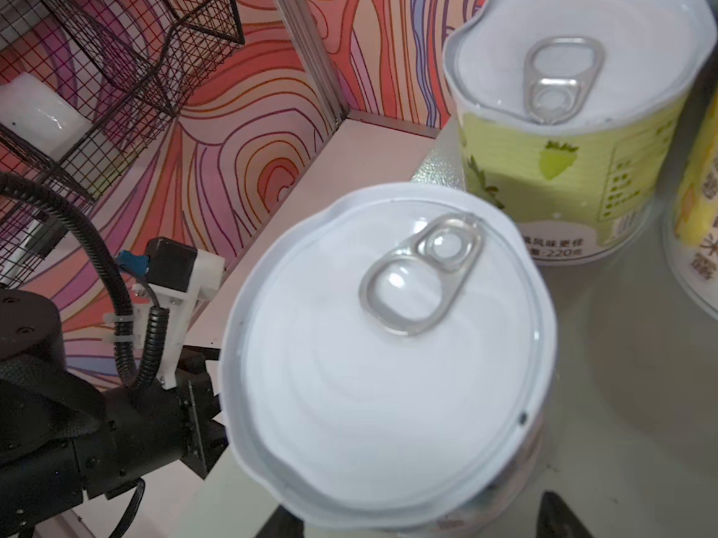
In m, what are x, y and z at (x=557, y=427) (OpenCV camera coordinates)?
(0.063, 0.047, 0.123)

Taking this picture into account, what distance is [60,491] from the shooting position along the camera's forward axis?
0.253m

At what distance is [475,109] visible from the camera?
0.380 feet

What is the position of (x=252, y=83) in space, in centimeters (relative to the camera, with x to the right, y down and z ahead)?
(-16.8, -28.5, 71.9)

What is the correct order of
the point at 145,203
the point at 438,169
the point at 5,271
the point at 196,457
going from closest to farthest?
the point at 438,169 → the point at 196,457 → the point at 5,271 → the point at 145,203

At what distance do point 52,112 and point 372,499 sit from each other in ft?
1.502

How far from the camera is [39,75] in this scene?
503mm

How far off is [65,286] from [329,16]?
541 millimetres

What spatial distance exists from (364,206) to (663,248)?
112 mm

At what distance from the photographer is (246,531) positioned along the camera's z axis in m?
0.142

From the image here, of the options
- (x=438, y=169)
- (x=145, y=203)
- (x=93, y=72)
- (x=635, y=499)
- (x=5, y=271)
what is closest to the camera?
(x=635, y=499)

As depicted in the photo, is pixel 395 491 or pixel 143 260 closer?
pixel 395 491

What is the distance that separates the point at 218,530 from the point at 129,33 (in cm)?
58.7

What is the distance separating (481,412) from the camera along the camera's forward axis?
0.077 meters

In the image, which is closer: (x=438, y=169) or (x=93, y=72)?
(x=438, y=169)

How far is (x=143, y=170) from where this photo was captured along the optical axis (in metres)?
0.635

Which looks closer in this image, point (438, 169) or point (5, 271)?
point (438, 169)

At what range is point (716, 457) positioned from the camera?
0.104m

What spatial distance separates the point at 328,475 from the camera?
0.082 metres

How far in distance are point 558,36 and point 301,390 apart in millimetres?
120

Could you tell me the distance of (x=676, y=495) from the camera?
0.103m

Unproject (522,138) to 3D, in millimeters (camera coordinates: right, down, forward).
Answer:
(46, -34, 111)

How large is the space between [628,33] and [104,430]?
0.311 m
